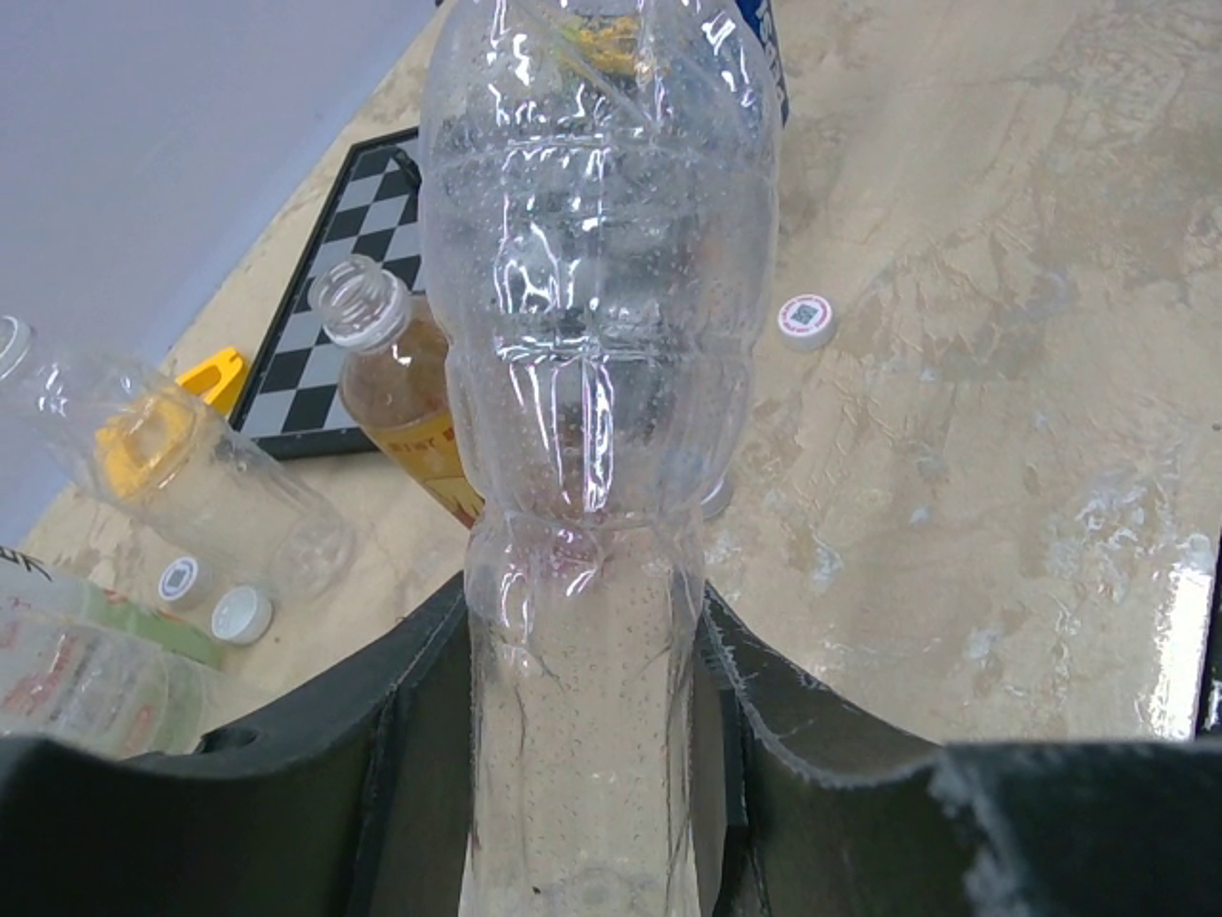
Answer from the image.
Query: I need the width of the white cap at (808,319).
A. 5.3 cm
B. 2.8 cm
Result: B.
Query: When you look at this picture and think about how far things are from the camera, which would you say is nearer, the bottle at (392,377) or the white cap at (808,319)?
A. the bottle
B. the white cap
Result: A.
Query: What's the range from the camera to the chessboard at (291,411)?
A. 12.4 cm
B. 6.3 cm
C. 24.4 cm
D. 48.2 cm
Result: D.
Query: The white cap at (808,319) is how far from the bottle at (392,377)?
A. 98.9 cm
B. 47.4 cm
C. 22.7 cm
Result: C.
